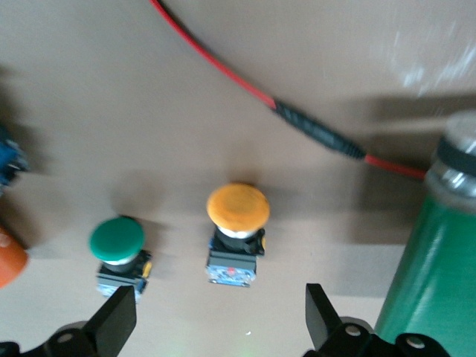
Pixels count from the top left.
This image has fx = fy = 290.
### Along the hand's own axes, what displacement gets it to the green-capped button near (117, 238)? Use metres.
left by 0.081 meters, up by 0.015 meters, forward by 0.052 meters

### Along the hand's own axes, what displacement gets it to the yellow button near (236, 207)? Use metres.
right by 0.008 meters, up by 0.044 meters, forward by 0.020 meters

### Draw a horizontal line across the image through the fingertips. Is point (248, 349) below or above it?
below

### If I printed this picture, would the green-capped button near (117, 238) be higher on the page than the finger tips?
yes

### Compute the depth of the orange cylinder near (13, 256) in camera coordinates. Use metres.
0.246 meters

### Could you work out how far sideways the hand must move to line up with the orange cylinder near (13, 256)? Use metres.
left by 0.185 meters

